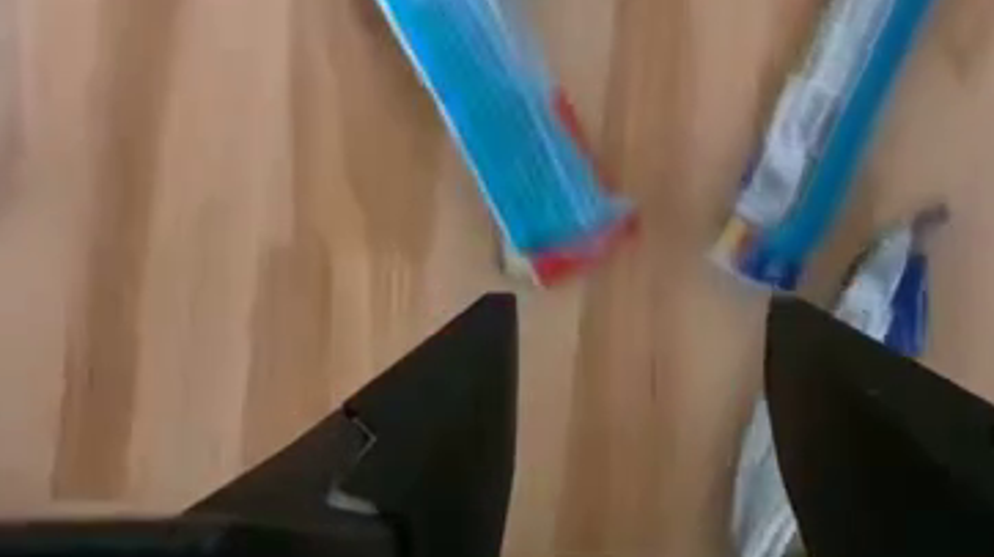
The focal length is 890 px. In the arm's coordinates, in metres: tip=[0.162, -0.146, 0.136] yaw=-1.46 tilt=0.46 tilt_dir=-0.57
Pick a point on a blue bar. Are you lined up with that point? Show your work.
Blue bar: at (473, 48)
Going straight down, the gripper lands at: (449, 249)
Offset right in the picture ≈ 0.002 m
Offset up in the picture ≈ 0.052 m
Picture right, in the arm's axes = (cos(yaw), sin(yaw)) = (cos(-1.46), sin(-1.46)) = (0.111, -0.994)
Picture up, in the arm's axes = (-sin(yaw), cos(yaw)) = (0.994, 0.111)
Move = offset right · picture right + offset up · picture up = 0.002 · (0.111, -0.994) + 0.052 · (0.994, 0.111) = (0.052, 0.004) m
Goal = tip + move = (0.162, -0.146) + (0.052, 0.004) = (0.214, -0.142) m
Length of the move = √(0.052² + 0.004²) = 0.052 m
Lined up (within 0.02 m)? 0.052 ≥ 0.02, so no
